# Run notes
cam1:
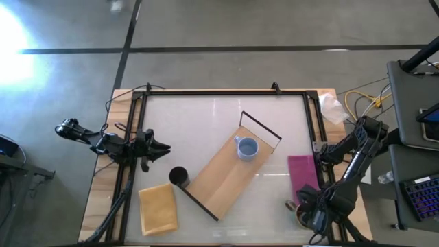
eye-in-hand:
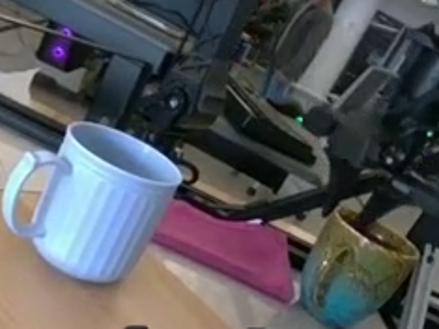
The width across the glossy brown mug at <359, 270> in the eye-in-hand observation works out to 0.099 m.
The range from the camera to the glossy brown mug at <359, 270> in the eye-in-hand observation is 0.649 m.
